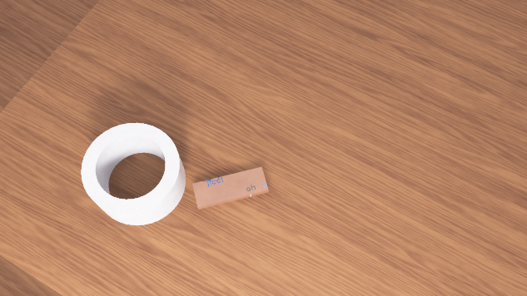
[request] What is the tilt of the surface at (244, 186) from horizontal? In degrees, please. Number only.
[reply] 0
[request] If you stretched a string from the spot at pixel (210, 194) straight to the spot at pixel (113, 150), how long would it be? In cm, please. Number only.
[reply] 12
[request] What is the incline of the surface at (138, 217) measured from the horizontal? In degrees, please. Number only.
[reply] 90
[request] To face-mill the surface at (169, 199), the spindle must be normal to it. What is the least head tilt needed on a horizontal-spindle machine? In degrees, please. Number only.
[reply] 0
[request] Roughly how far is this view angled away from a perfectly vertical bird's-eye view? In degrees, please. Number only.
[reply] 25
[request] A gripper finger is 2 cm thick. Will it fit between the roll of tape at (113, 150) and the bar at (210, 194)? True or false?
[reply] false
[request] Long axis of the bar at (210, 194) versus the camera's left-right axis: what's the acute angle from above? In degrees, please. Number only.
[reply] 15
